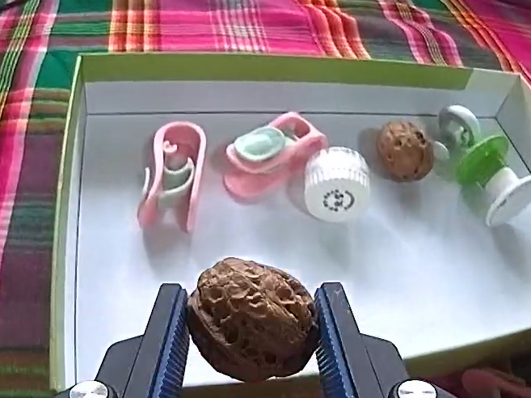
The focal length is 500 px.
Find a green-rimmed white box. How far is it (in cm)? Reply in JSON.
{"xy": [218, 61], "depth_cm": 22.2}
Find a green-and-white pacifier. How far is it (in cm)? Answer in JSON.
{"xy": [487, 175], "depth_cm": 21.6}
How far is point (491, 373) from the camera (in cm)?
15.5
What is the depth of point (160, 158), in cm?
19.4
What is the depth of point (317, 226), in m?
0.206
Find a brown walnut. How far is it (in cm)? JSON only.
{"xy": [250, 331], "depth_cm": 10.2}
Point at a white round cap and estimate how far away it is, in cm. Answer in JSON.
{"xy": [335, 184], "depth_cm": 19.2}
